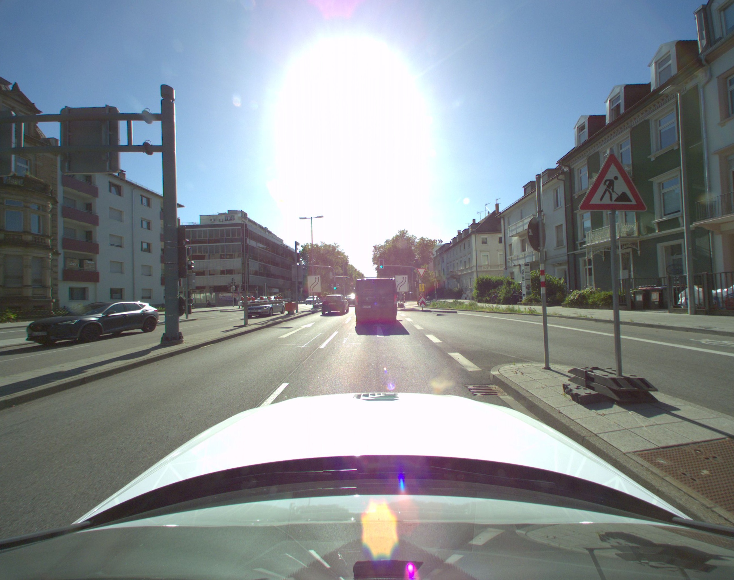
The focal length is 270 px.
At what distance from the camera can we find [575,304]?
16816 mm

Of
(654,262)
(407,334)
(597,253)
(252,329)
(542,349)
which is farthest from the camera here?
(597,253)

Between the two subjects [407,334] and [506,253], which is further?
[506,253]

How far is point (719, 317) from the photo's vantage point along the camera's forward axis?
29.6 feet

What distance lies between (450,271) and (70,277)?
54709 millimetres

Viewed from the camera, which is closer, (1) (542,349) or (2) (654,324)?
(1) (542,349)

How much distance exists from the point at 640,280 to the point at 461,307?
11113 millimetres

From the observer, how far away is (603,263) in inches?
802

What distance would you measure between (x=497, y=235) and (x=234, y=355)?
161 feet

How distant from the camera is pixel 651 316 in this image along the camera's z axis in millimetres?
10325

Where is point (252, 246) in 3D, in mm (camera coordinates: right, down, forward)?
(-25962, -8885, 59546)

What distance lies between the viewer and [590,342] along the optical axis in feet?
22.7

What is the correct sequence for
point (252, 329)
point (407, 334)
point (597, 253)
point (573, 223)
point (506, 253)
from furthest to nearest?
point (506, 253)
point (573, 223)
point (597, 253)
point (252, 329)
point (407, 334)

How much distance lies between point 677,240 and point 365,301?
700 inches

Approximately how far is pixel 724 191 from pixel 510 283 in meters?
18.0

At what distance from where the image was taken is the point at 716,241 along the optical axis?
44.5ft

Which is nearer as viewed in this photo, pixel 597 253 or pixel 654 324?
pixel 654 324

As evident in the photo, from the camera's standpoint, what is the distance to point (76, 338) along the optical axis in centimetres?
1048

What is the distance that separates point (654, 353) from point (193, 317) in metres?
28.6

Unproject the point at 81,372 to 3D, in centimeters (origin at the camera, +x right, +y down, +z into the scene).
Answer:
(-536, 153, 506)

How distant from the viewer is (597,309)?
14.9m

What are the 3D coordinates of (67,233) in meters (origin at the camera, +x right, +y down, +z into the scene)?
(-28.39, -5.09, 25.63)

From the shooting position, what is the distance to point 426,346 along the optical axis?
295 inches
